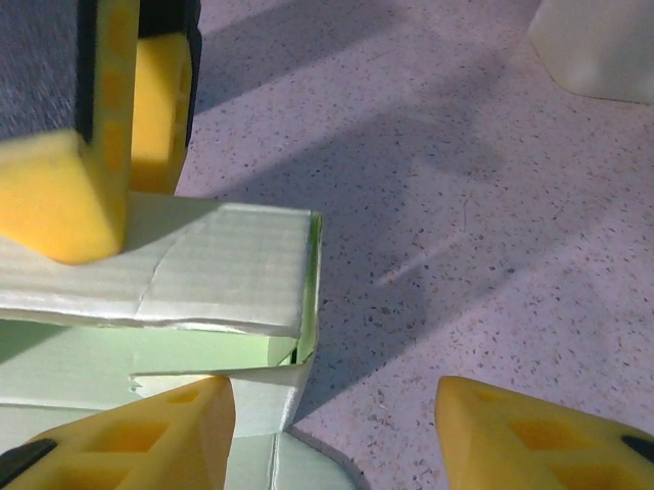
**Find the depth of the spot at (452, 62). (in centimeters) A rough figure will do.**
The spot at (452, 62) sits about 36 centimeters away.

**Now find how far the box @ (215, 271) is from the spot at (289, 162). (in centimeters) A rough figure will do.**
Approximately 17 centimeters.

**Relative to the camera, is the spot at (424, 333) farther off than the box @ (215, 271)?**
yes

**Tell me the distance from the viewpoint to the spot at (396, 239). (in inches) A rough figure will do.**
I'd say 9 inches.

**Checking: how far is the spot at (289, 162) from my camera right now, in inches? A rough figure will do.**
About 10 inches from the camera.

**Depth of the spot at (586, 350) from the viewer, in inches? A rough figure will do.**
That's 8 inches.

